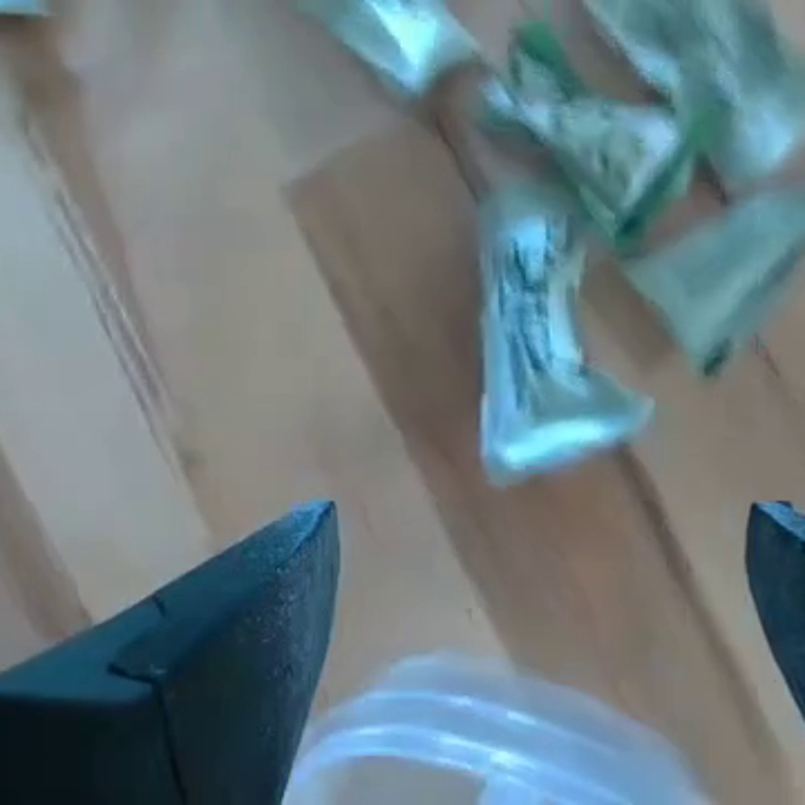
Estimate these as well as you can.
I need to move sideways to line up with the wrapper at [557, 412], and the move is 0.1 inches to the right.
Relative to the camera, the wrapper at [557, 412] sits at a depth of 5.3 inches.
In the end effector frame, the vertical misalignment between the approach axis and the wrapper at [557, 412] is 0.3 inches up.
